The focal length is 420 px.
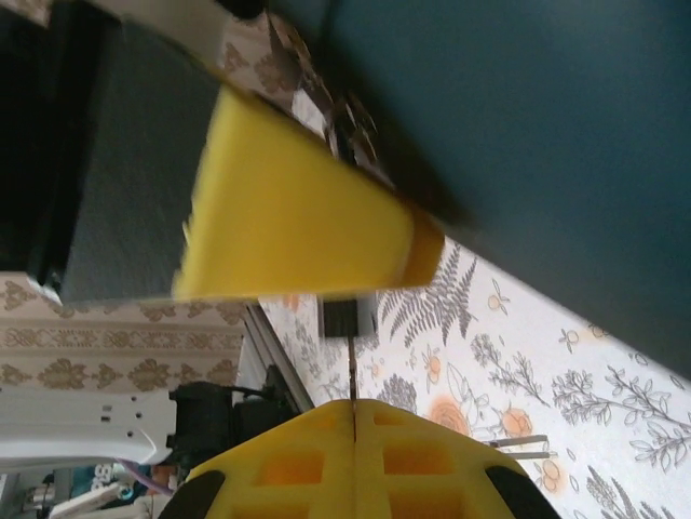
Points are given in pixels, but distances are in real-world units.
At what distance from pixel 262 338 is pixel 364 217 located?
64.2 centimetres

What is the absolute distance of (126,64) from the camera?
77mm

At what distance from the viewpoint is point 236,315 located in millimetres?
797

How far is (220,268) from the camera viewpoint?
70 millimetres

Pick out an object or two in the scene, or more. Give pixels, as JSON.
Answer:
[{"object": "key", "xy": [350, 324]}]

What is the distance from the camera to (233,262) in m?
0.07

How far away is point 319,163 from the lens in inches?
2.78

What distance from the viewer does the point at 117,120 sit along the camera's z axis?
0.254 ft

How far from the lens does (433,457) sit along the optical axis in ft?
0.23

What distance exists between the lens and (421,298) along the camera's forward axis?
0.30 meters

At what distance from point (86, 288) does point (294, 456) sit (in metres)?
0.05

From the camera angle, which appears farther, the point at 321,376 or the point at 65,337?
the point at 65,337

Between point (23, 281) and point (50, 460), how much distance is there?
1.206 feet

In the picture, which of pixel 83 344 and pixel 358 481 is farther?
pixel 83 344

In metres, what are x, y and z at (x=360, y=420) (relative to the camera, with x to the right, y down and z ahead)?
(0.002, 0.030, 0.080)

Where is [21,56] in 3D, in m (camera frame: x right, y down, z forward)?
(-0.067, -0.041, 0.085)

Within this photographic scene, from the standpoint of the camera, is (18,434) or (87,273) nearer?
(87,273)

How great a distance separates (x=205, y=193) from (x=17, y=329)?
2.585 feet
